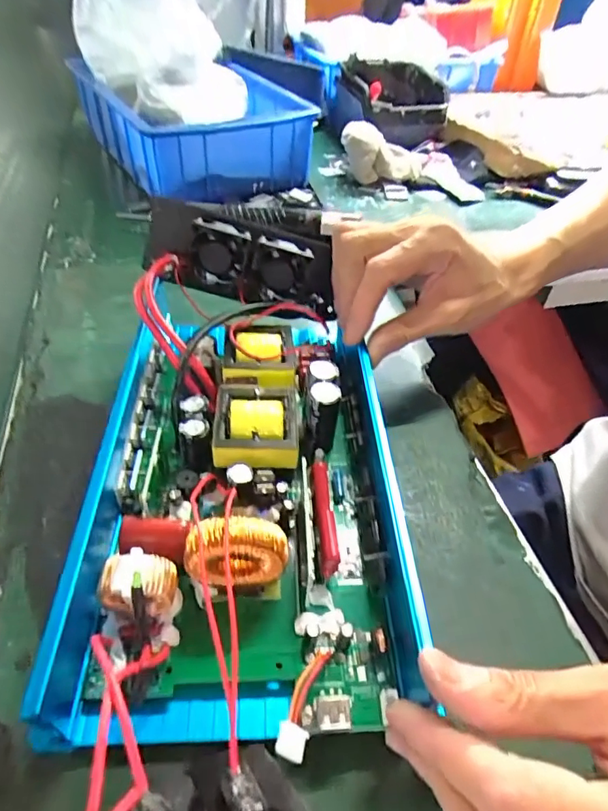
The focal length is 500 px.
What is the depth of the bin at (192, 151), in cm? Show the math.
Opposite edges: (81, 105), (317, 113)
Real size ~ 27.2 cm
Size in pixels = sqrt((317 - 81)**2 + (113 - 105)**2) = 236 px
Distance from the camera = focal length * real size / size in pixels = 500 * 27.2 / 236 = 57.6 cm
